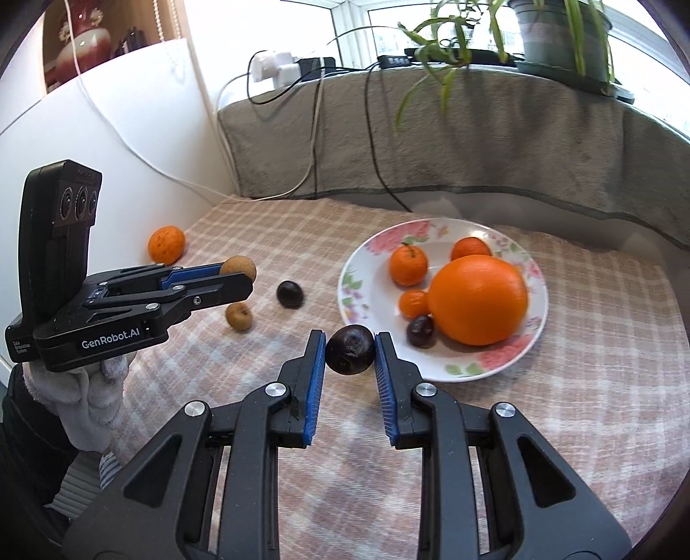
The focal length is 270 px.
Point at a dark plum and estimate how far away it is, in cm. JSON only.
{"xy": [349, 356], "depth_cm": 11.0}
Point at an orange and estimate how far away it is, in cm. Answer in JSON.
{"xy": [166, 244], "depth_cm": 35.6}
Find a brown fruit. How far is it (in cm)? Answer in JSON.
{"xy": [238, 317], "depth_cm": 23.6}
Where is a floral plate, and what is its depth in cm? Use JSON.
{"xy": [487, 366], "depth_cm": 14.6}
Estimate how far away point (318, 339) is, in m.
0.110
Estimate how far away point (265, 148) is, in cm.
42.3
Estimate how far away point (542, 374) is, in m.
0.153
